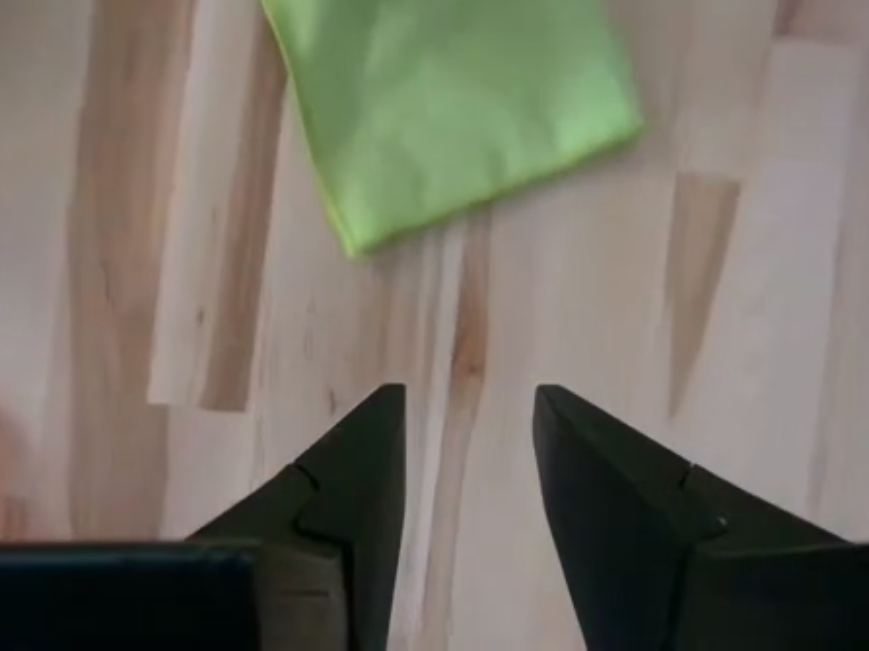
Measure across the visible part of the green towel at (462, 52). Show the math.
Physical span ≈ 14.4 cm
Opposite edges: (301, 103), (599, 9)
Span in pixels = √((599 − 301)² + (103 − 9)²) = 312 px
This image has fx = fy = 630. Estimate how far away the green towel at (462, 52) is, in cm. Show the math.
Distance from the camera = focal length × physical span ÷ span in pixels = 630 × 14.4 ÷ 312 = 29.1 cm
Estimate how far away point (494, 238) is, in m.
0.288
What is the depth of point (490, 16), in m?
0.286
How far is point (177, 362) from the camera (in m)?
0.281
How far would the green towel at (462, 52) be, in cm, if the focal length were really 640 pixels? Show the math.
Distance from the camera = focal length × physical span ÷ span in pixels = 640 × 14.4 ÷ 312 = 29.5 cm
